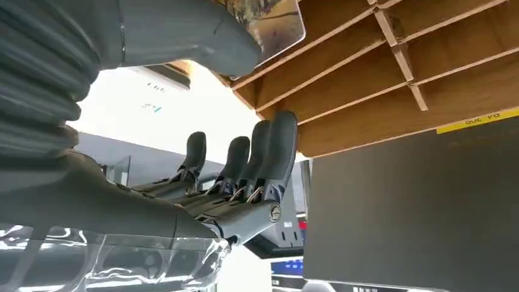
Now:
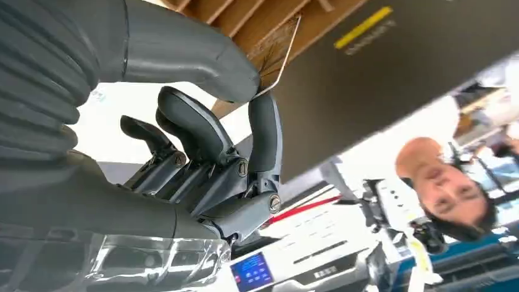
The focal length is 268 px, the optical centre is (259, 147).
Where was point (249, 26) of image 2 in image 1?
[304, 95]
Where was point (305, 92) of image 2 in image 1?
[370, 171]
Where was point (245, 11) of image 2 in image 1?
[295, 87]
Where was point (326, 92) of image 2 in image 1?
[396, 187]
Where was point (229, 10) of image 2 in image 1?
[278, 75]
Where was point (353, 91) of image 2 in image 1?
[434, 206]
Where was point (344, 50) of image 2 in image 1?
[445, 137]
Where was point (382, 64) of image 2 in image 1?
[497, 189]
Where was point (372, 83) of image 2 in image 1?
[467, 210]
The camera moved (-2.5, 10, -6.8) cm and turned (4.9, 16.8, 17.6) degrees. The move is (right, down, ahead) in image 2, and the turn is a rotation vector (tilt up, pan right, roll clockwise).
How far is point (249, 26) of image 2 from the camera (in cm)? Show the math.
In image 1: (304, 95)
Lens distortion: small
Corrected for the turn = (304, 95) rotated by (-4.9, -16.8, -17.6) degrees = (212, 119)
Shift in y = 119 - 26 = 93 px
Pixels from centre = 119 - 147 = -28 px
Depth = (focal length × move down - pixels from centre × move ahead) / shift = (268 × 10 - (-28) × (-6.8)) / 93 = (2680 - 190.4) / 93 = 2489.6 / 93 = 26.8 cm
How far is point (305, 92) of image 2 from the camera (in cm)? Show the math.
In image 1: (370, 171)
Lens distortion: small
Corrected for the turn = (370, 171) rotated by (-4.9, -16.8, -17.6) degrees = (292, 170)
Shift in y = 170 - 92 = 78 px
Pixels from centre = 170 - 147 = 23 px
Depth = (focal length × move down - pixels from centre × move ahead) / shift = (268 × 10 - 23 × (-6.8)) / 78 = (2680 - (-156.4)) / 78 = 2836.4 / 78 = 36.4 cm
